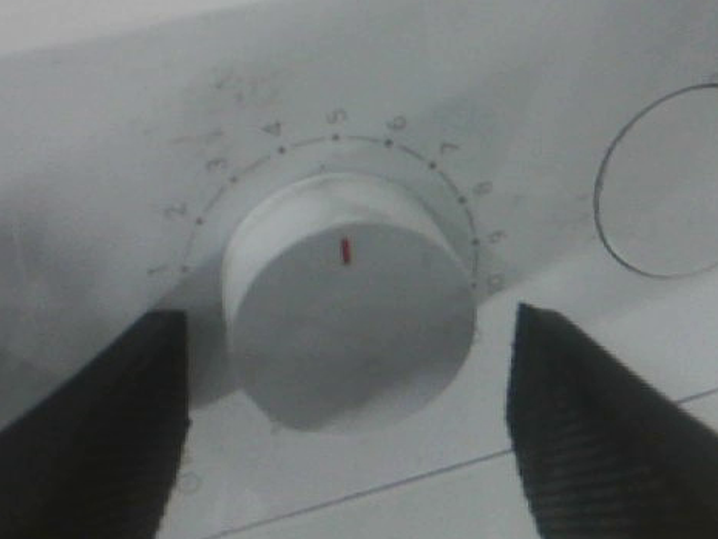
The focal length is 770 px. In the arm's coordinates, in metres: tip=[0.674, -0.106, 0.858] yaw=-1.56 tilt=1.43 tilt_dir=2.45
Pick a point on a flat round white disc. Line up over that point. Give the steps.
Flat round white disc: at (692, 183)
Where the gripper would land: (393, 356)
Error right in the image: about -0.017 m (as if seen from straight overhead; perspective puts the point's pixel right of the landing spot)
Error up in the image: about -0.001 m
Image right, in the arm's axes = (cos(yaw), sin(yaw)) = (cos(-1.56), sin(-1.56)) = (0.011, -1.000)
Image up, in the arm's axes = (-sin(yaw), cos(yaw)) = (1.000, 0.011)
Move = error right * image right + error up * image up = -0.017 * (0.011, -1.000) + (-0.001) * (1.000, 0.011) = (-0.001, 0.017) m
Goal = tip + move = (0.674, -0.106) + (-0.001, 0.017) = (0.673, -0.089) m
Length of the move = sqrt((-0.001)^2 + 0.017^2) = 0.017 m
Already lined up (within 0.02 m)? 0.017 < 0.02, so yes
